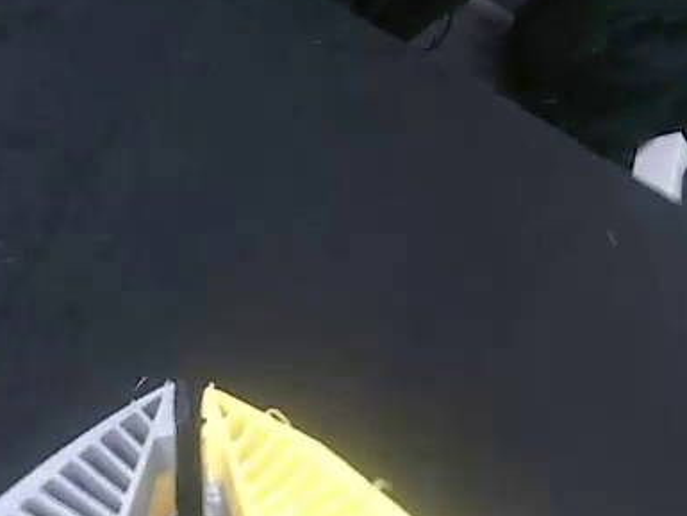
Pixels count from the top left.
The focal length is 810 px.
### For the point at <24, 415> and the point at <209, 240>, whose distance to the camera is larger?
the point at <209, 240>

### Which is closer to the camera if you compare the point at <629, 216> and the point at <288, 452>?
the point at <288, 452>

### Where along the depth axis is the point at <16, 129>, counting from the camera? Round it.
roughly 25 centimetres

### If I drew a straight line from the point at <16, 129> to the point at <629, 216>, how long would it be? Round it.
roughly 24 centimetres

